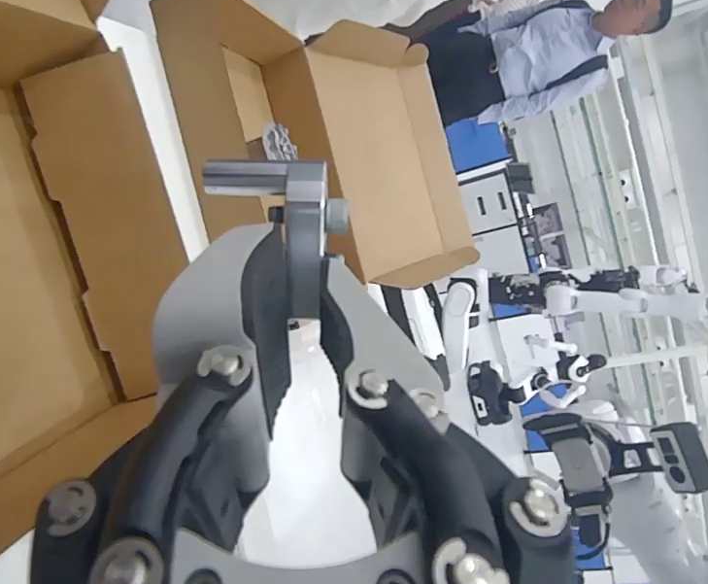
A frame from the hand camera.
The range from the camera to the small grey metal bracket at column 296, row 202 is 12.8 cm.
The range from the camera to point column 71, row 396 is 25.6 cm.
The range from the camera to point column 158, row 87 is 39.5 cm.
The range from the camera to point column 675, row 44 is 429.2 cm.
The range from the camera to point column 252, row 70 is 55.3 cm.
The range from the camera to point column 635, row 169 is 466.1 cm.
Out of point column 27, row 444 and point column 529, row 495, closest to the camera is point column 529, row 495.
